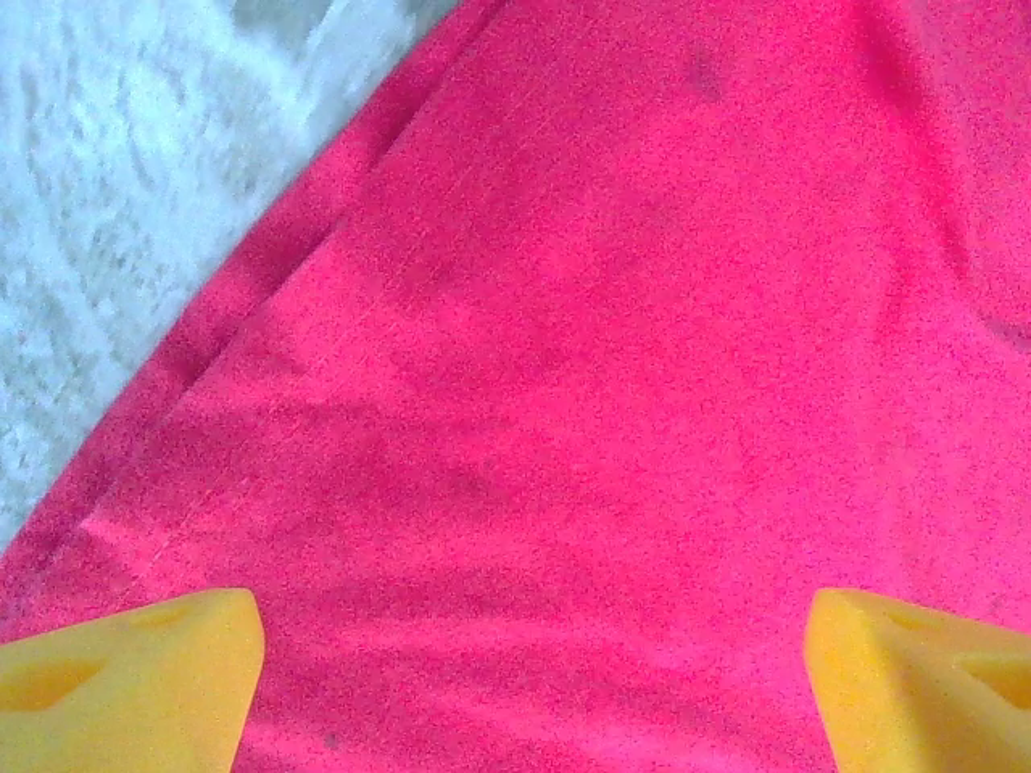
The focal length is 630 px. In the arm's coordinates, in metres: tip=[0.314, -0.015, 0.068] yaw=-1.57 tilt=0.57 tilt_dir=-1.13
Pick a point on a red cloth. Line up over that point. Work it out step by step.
Red cloth: pixel (635, 353)
Where the gripper would land: (409, 502)
Error right in the picture ≈ 0.062 m
Error up in the picture ≈ 0.028 m
Picture right, in the arm's axes = (cos(yaw), sin(yaw)) = (cos(-1.57), sin(-1.57)) = (0.001, -1.000)
Picture up, in the arm's axes = (-sin(yaw), cos(yaw)) = (1.000, 0.001)
Move = error right · picture right + error up · picture up = 0.062 · (0.001, -1.000) + 0.028 · (1.000, 0.001) = (0.028, -0.062) m
Target = tip + move = (0.314, -0.015) + (0.028, -0.062) = (0.342, -0.077) m
Length of the move = √(0.028² + (-0.062)²) = 0.068 m
Lined up to begin with (within 0.02 m)? 0.068 ≥ 0.02, so no
